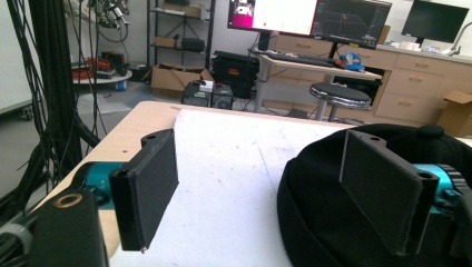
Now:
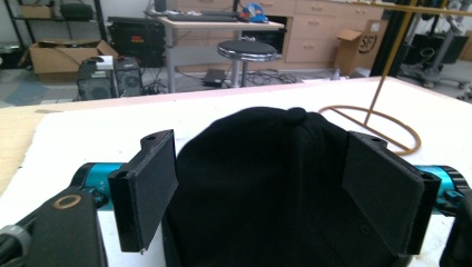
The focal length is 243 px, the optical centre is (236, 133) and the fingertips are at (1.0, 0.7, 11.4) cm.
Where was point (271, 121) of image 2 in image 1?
[403, 134]
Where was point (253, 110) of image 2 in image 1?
[382, 125]
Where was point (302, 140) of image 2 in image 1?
[441, 150]
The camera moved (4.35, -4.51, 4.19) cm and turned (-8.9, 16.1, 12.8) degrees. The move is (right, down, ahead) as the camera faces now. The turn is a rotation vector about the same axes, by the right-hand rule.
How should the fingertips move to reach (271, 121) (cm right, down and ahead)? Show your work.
Same point in image 1: (403, 134)
Lens distortion: small
With the camera's turn undone = (403, 134) rotated by (8.9, -16.1, -12.8) degrees = (312, 72)
Parallax in y = 72 - 121 = -49 px
Pixels from centre = 72 - 133 = -61 px
Depth = (focal length * move down - pixels from centre * move ahead) / parallax = (243 * (-4.51) - (-61) * 4.19) / (-49) = (-1095.93 - (-255.59)) / (-49) = -840.34 / (-49) = 17.1 cm
Right of the camera = (x - centre x) * depth / focal length = (271 - 236) * 17.1 / 243 = 2.5 cm
Down from the camera = (y - centre y) * depth / focal length = (121 - 133) * 17.1 / 243 = -0.8 cm
From the fingertips = (right, down, depth) - fingertips = (2.5, -0.8, 17.1) - (1.0, 0.7, 11.4) = (1.5, -1.5, 5.7) cm
Is that point where the fingertips would close? no
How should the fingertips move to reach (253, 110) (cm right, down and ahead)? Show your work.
Same point in image 1: (382, 125)
Lens distortion: small
With the camera's turn undone = (382, 125) rotated by (8.9, -16.1, -12.8) degrees = (295, 67)
Parallax in y = 67 - 110 = -43 px
Pixels from centre = 67 - 133 = -66 px
Depth = (focal length * move down - pixels from centre * move ahead) / parallax = (243 * (-4.51) - (-66) * 4.19) / (-43) = (-1095.93 - (-276.54)) / (-43) = -819.39 / (-43) = 19.1 cm
Right of the camera = (x - centre x) * depth / focal length = (253 - 236) * 19.1 / 243 = 1.3 cm
Down from the camera = (y - centre y) * depth / focal length = (110 - 133) * 19.1 / 243 = -1.8 cm
From the fingertips = (right, down, depth) - fingertips = (1.3, -1.8, 19.1) - (1.0, 0.7, 11.4) = (0.3, -2.5, 7.7) cm
Is that point where the fingertips would close? no
